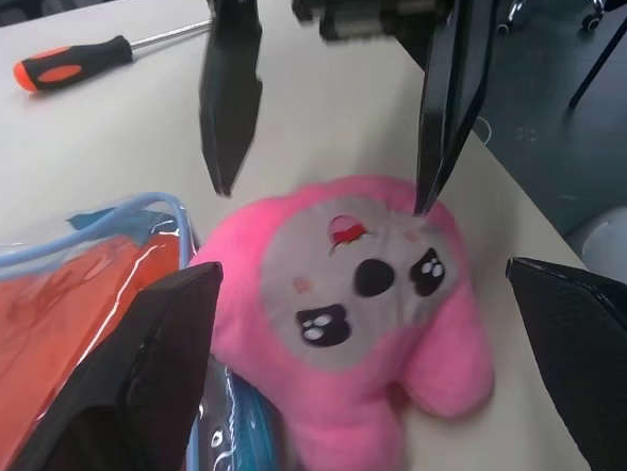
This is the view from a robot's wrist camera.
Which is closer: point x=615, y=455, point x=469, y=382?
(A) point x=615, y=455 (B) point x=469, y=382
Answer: A
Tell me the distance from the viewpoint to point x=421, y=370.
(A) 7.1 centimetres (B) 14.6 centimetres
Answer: B
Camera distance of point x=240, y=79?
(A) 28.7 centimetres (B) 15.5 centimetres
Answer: B
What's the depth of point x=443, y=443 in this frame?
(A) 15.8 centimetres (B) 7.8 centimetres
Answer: A
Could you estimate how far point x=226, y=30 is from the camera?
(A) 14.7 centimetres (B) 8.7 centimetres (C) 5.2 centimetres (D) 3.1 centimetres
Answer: A
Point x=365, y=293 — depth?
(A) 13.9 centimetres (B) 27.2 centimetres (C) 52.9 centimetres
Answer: A
